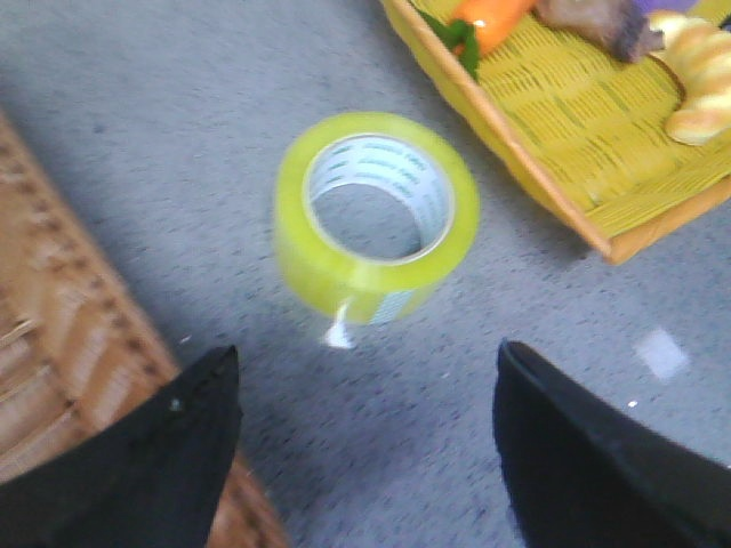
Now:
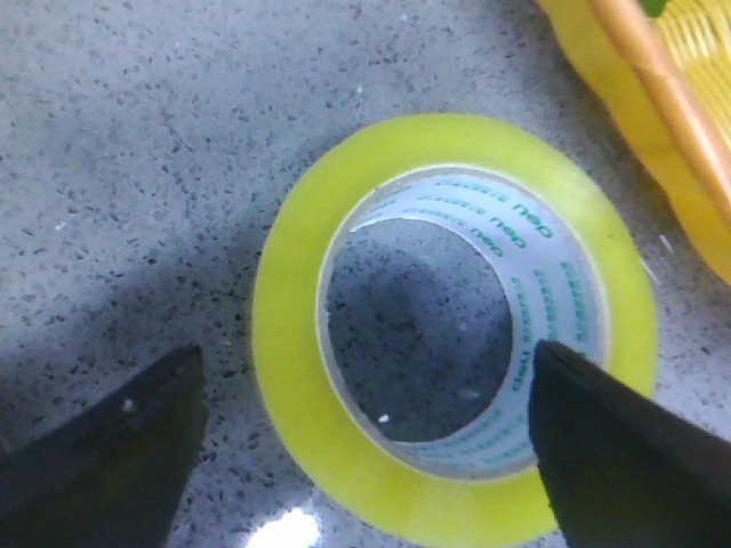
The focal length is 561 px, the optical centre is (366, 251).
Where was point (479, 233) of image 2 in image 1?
[396, 183]
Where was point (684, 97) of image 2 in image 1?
[476, 93]
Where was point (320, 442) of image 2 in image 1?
[308, 243]
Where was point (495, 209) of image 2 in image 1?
[398, 162]
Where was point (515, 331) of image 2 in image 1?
[423, 237]
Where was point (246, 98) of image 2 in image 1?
[267, 125]
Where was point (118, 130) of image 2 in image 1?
[202, 140]
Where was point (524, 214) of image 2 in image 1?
[410, 158]
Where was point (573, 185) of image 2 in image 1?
[431, 140]
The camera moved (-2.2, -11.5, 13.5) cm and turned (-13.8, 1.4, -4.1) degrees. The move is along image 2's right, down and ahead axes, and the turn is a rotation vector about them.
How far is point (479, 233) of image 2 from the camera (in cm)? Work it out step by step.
Match in image 1: (396, 183)
Lens distortion: small
Corrected for the turn = (396, 183) rotated by (13.8, -1.4, 4.1) degrees = (394, 41)
Disparity in y = 41 - 233 = -192 px
Pixels from centre = 41 - 251 = -210 px
Depth = (focal length * move down - pixels from centre * move ahead) / disparity = (561 * (-11.5) - (-210) * 13.5) / (-192) = (-6451.5 - (-2835)) / (-192) = -3616.5 / (-192) = 18.8 cm
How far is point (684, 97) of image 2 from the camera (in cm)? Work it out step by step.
Match in image 1: (476, 93)
Lens distortion: small
Corrected for the turn = (476, 93) rotated by (13.8, -1.4, 4.1) degrees = (490, -56)
Disparity in x = 490 - 684 = -194 px
Pixels from centre = 490 - 366 = 124 px
Depth = (focal length * move right - pixels from centre * move ahead) / disparity = (561 * (-2.2) - 124 * 13.5) / (-194) = (-1234.2 - 1674) / (-194) = -2908.2 / (-194) = 15.0 cm
